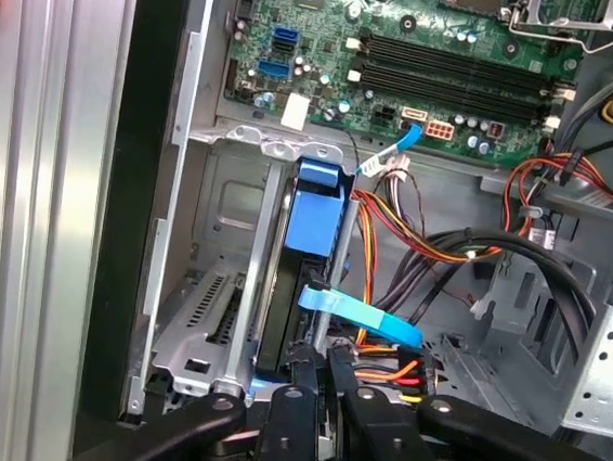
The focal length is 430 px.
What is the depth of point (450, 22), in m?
0.31
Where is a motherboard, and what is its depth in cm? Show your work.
Pixel: (367, 38)
Endpoints: (230, 53), (582, 53)
Span in pixels = 582 - 230 = 352 px
Actual span ≈ 25.8 cm
Depth = focal length × actual span / span in pixels = 430 × 25.8 / 352 = 31.5 cm
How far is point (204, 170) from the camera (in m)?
0.35
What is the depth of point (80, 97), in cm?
35.1
